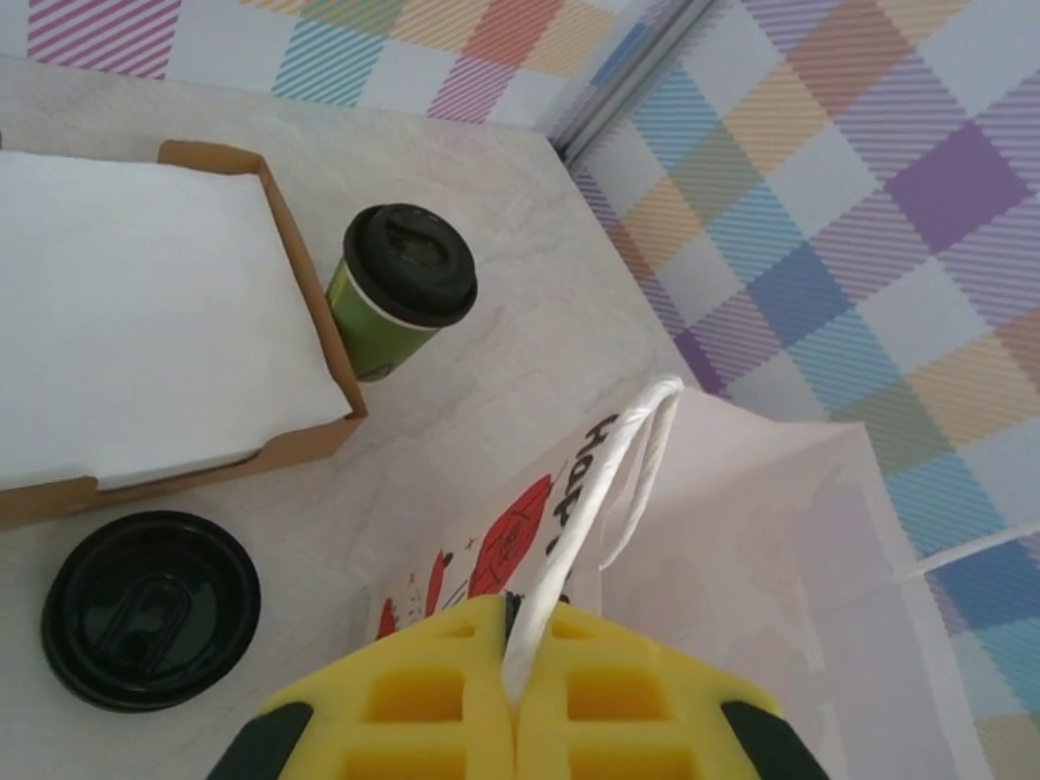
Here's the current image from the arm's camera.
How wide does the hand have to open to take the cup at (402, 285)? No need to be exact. 9 cm.
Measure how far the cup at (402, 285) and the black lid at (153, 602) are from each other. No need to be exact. 21 cm.
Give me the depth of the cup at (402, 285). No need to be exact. 37 cm.
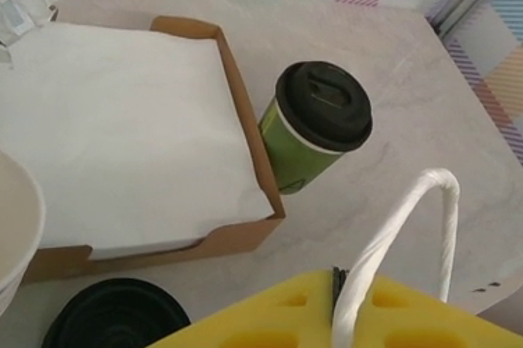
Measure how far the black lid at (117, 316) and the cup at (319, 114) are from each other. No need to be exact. 20 cm.
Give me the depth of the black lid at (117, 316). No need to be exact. 35 cm.
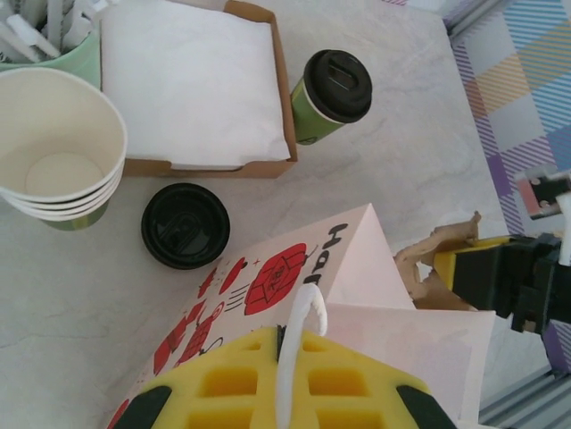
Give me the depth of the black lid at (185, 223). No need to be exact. 38 cm.
